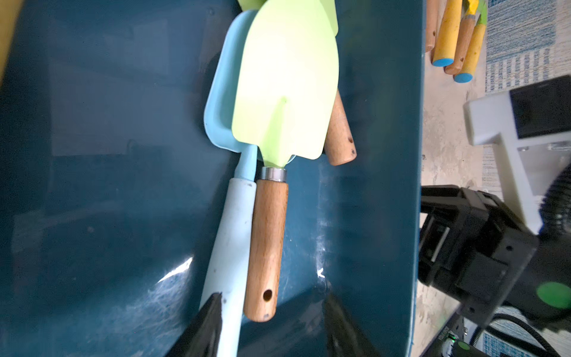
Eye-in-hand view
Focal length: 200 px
If a depth cutoff kept only the closer of the wooden handle at pixel column 270, row 205 and the yellow handle at pixel column 445, row 48, would the wooden handle at pixel column 270, row 205 be cut out?
No

To nudge the yellow handle at pixel column 445, row 48 with the gripper, which way should the gripper head, right or left, from the camera's view?
Right

If a visual-servo error is the wooden handle at pixel column 270, row 205's pixel position minus the yellow handle at pixel column 445, row 48's, does the x part of that error point left or right?
Left

Scanning the photo bottom row first and moving up, which gets encountered later, the wooden handle at pixel column 270, row 205 or the yellow handle at pixel column 445, row 48?
The yellow handle

